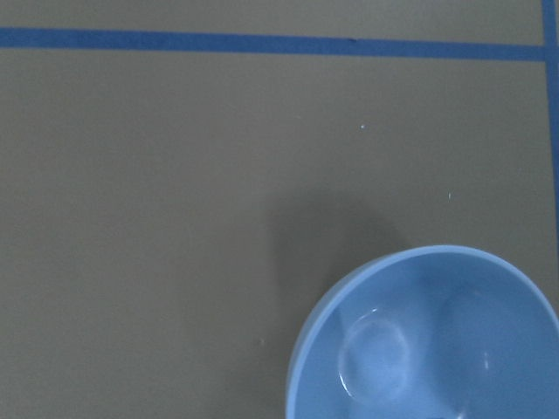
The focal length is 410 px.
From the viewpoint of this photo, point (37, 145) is 197 millimetres away.
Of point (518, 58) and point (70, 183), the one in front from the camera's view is point (70, 183).
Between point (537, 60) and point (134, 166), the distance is 253 millimetres.
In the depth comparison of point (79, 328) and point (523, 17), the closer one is point (79, 328).
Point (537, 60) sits 255 millimetres from the camera.
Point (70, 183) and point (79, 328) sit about 72 millimetres from each other.
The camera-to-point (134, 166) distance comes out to 206 millimetres.
